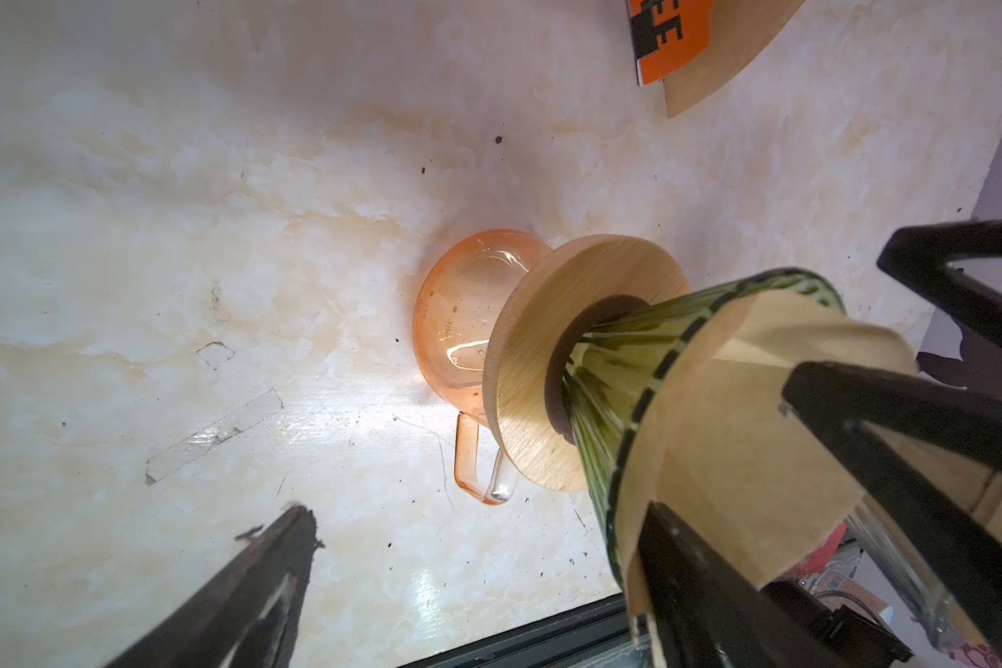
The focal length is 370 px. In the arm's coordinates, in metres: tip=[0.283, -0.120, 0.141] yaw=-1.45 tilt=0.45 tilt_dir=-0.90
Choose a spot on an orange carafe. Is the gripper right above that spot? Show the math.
Orange carafe: pixel (454, 324)
Spot straight below the gripper: (379, 359)
Error right in the image ≈ 0.045 m
Error up in the image ≈ 0.015 m
Image right, in the arm's axes = (cos(yaw), sin(yaw)) = (cos(-1.45), sin(-1.45)) = (0.121, -0.993)
Image up, in the arm's axes = (-sin(yaw), cos(yaw)) = (0.993, 0.121)
Move = error right * image right + error up * image up = 0.045 * (0.121, -0.993) + 0.015 * (0.993, 0.121) = (0.020, -0.043) m
New position = tip + move = (0.283, -0.120) + (0.020, -0.043) = (0.303, -0.163) m
Length of the move = sqrt(0.020^2 + (-0.043)^2) = 0.047 m
Lined up (within 0.02 m)? 0.047 >= 0.02, so no
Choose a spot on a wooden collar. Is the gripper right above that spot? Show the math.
Wooden collar: pixel (529, 371)
Spot straight below the gripper: (379, 359)
Error right in the image ≈ 0.036 m
Error up in the image ≈ 0.024 m, ignoring height (the point only appears below the landing spot because of the viewpoint)
Image right, in the arm's axes = (cos(yaw), sin(yaw)) = (cos(-1.45), sin(-1.45)) = (0.121, -0.993)
Image up, in the arm's axes = (-sin(yaw), cos(yaw)) = (0.993, 0.121)
Move = error right * image right + error up * image up = 0.036 * (0.121, -0.993) + 0.024 * (0.993, 0.121) = (0.028, -0.033) m
New position = tip + move = (0.283, -0.120) + (0.028, -0.033) = (0.311, -0.153) m
Length of the move = sqrt(0.028^2 + (-0.033)^2) = 0.043 m
Lined up (within 0.02 m)? 0.043 >= 0.02, so no
